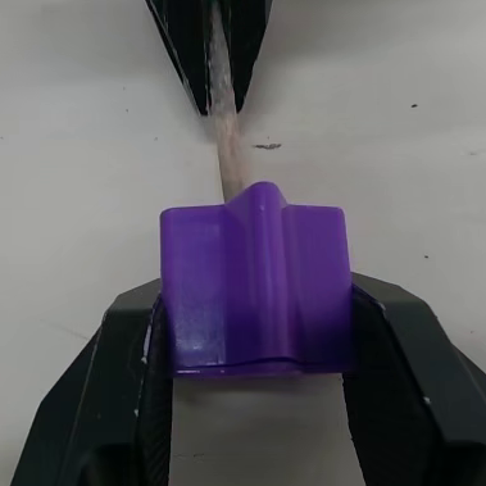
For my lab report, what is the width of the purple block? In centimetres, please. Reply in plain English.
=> About 3.1 cm.
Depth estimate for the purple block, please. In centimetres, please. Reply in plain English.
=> About 7.6 cm from the camera.
